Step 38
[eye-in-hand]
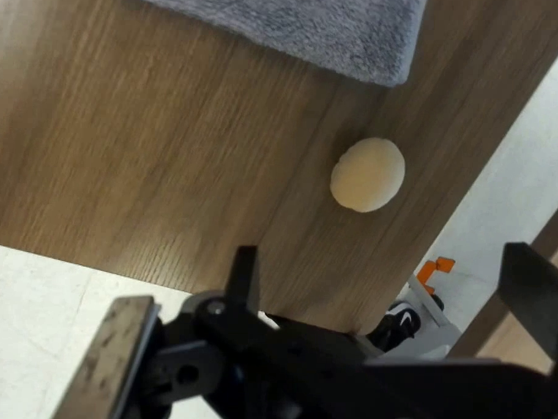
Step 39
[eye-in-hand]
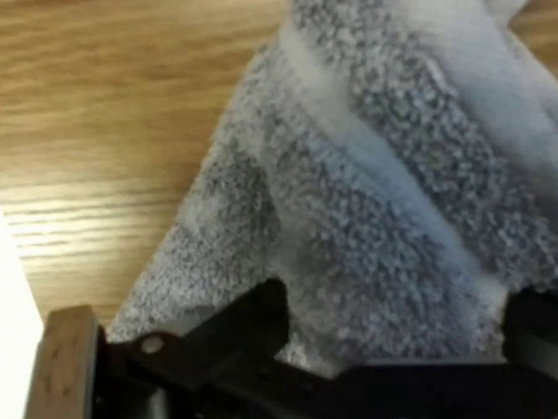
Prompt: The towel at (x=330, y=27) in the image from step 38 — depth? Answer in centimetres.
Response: 26.4 centimeters

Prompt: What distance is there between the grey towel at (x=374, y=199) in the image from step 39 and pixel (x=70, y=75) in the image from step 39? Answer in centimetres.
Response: 9.6 centimeters

